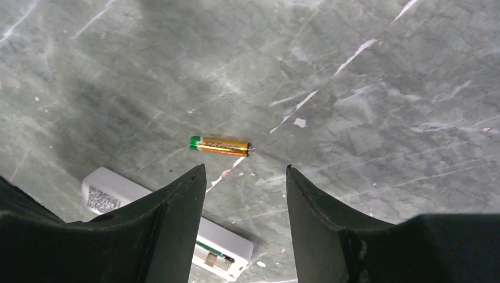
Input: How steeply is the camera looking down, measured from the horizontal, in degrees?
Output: 61
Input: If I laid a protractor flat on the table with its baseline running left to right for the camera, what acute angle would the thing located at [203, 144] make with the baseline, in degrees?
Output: 0
